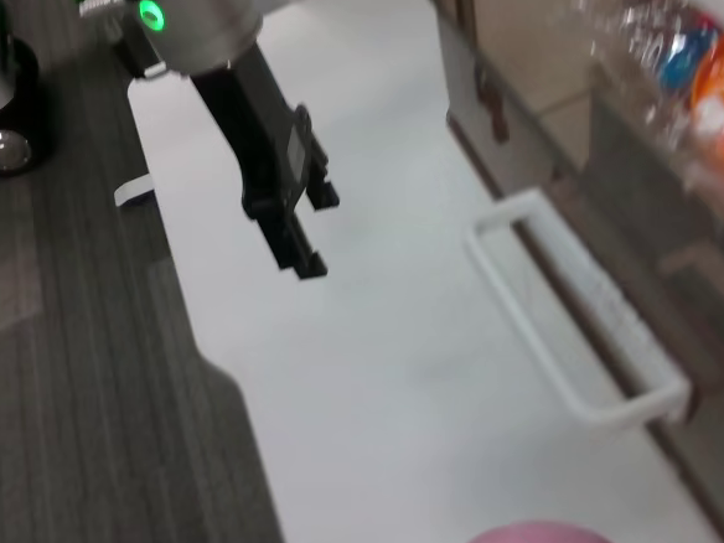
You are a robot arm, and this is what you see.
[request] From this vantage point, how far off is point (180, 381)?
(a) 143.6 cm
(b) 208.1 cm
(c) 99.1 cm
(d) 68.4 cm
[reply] a
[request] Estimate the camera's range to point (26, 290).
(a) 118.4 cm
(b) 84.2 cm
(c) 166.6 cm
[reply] c
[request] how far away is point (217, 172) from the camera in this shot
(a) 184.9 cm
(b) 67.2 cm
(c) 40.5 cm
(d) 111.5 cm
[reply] b
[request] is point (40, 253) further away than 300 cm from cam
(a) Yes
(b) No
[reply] b
